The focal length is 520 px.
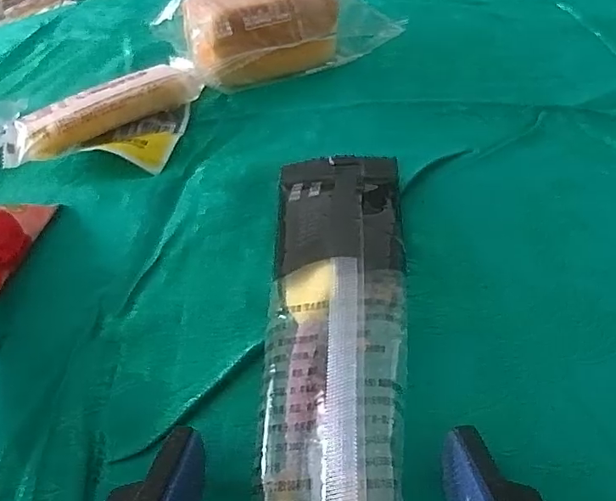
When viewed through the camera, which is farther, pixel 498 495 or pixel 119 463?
pixel 119 463

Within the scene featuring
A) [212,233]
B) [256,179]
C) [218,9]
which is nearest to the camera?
[212,233]

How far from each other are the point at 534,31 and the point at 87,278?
0.321 meters

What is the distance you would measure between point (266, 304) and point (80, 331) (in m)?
0.064

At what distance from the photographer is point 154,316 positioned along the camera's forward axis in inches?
6.46

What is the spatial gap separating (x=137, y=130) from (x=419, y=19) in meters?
0.216

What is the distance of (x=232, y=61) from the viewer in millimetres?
251

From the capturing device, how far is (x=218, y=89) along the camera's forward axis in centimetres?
26.0

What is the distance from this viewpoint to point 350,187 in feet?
0.587

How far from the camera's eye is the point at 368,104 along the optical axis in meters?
0.250

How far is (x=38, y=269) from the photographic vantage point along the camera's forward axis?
188 millimetres

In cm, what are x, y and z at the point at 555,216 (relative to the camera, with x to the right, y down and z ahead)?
(9.2, -1.4, 18.1)

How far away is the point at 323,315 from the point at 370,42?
19.5 cm

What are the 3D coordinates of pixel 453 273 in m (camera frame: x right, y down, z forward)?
(0.047, 0.007, 0.166)

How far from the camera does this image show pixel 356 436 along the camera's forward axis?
10.9 centimetres

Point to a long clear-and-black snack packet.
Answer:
(337, 386)

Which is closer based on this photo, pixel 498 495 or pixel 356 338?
pixel 498 495

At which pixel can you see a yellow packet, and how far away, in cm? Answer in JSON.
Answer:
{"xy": [107, 115], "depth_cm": 23.1}

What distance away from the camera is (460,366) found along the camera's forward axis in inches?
5.52
